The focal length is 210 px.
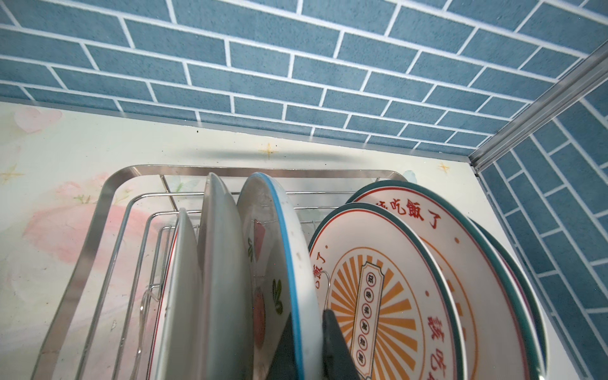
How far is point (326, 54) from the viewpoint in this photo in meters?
0.322

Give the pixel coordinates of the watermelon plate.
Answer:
(272, 249)

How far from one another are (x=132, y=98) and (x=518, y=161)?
769mm

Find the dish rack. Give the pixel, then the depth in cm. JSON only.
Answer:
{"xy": [99, 210], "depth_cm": 17.3}

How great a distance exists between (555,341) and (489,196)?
0.295m

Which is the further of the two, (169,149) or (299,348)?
(169,149)

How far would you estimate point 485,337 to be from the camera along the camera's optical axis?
11.8 cm

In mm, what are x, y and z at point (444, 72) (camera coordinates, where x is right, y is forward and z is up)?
(225, 356, 198)

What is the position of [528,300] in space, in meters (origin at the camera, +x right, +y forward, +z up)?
(0.126, 0.122, -0.054)

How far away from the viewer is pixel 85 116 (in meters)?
0.335

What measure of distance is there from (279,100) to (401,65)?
0.207 meters

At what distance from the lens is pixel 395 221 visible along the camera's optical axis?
0.533ft

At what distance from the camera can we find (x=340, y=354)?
68mm

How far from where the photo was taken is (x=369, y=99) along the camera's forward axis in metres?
0.390

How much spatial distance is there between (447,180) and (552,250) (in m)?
0.220

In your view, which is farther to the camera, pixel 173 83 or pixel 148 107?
pixel 148 107

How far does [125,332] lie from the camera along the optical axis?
0.732 ft

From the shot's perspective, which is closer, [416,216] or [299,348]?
[299,348]

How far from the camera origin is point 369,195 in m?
0.206
